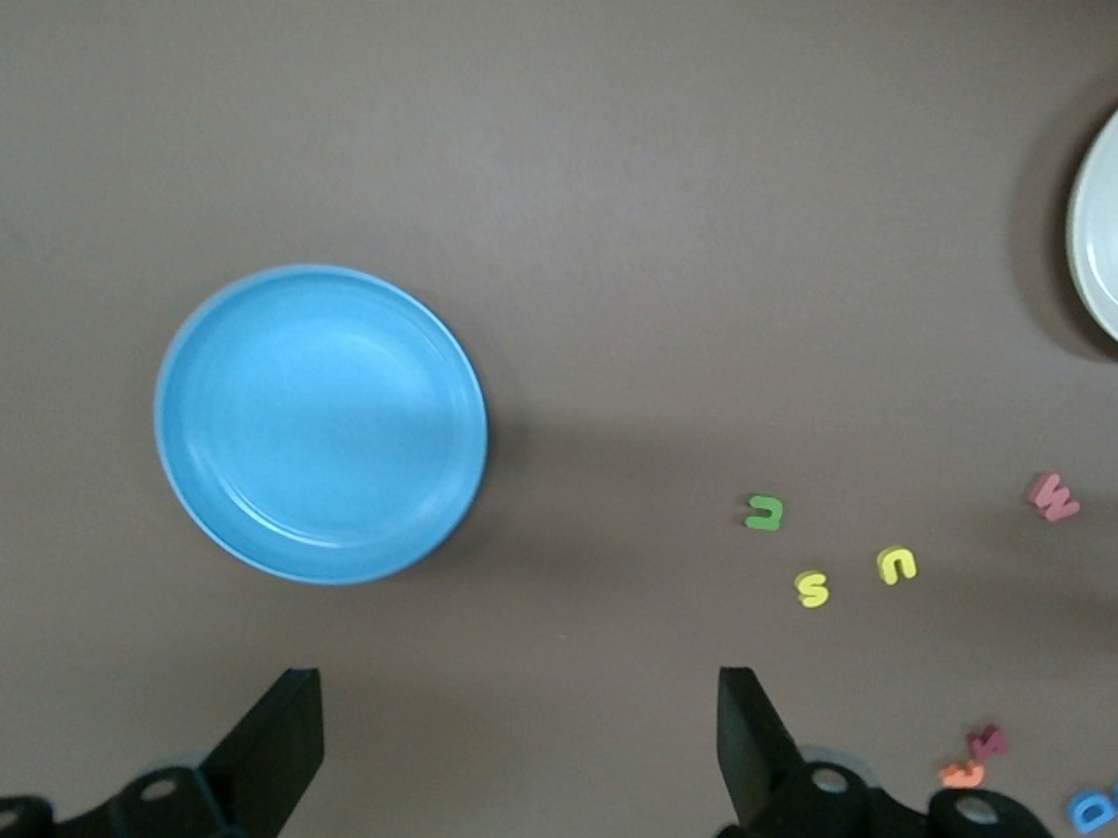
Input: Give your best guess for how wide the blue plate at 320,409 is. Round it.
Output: 8 inches.
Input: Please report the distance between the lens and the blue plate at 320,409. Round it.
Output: 17 inches.
